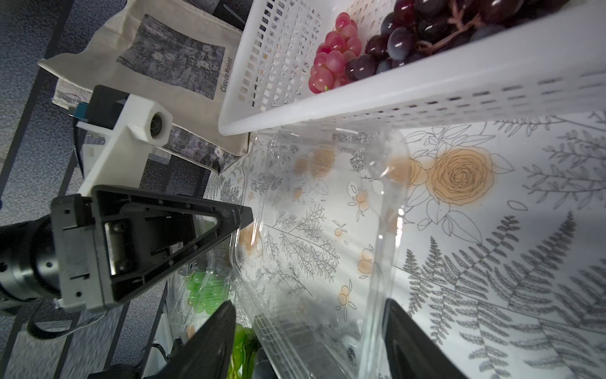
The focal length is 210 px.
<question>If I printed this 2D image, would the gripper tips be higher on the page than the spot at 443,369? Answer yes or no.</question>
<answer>Yes.</answer>
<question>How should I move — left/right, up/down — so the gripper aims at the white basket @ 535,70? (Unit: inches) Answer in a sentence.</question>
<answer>The in-plane displacement between the gripper axis and the white basket @ 535,70 amounts to 2.4 inches right and 3.5 inches up.</answer>
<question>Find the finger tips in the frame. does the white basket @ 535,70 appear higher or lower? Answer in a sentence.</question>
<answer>The white basket @ 535,70 is higher in the frame.</answer>
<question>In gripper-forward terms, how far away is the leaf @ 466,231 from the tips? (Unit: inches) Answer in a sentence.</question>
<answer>The leaf @ 466,231 lies ahead of the gripper tips, along the gripper axis, by 2.1 inches.</answer>
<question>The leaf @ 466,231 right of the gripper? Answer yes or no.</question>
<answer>Yes.</answer>
